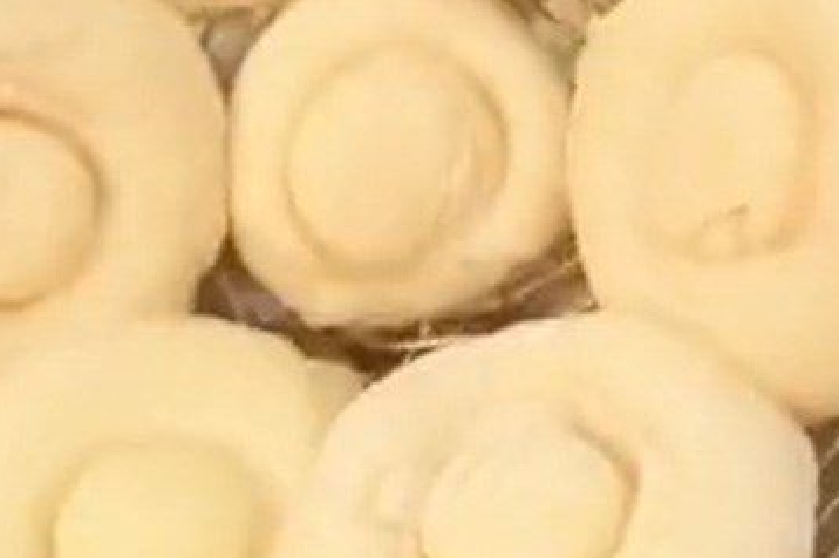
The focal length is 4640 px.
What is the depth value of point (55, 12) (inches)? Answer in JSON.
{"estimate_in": 17.5}
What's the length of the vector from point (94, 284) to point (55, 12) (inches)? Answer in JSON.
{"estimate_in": 1.0}
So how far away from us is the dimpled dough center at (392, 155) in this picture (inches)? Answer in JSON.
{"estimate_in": 17.3}
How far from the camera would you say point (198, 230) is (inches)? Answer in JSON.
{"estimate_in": 17.7}
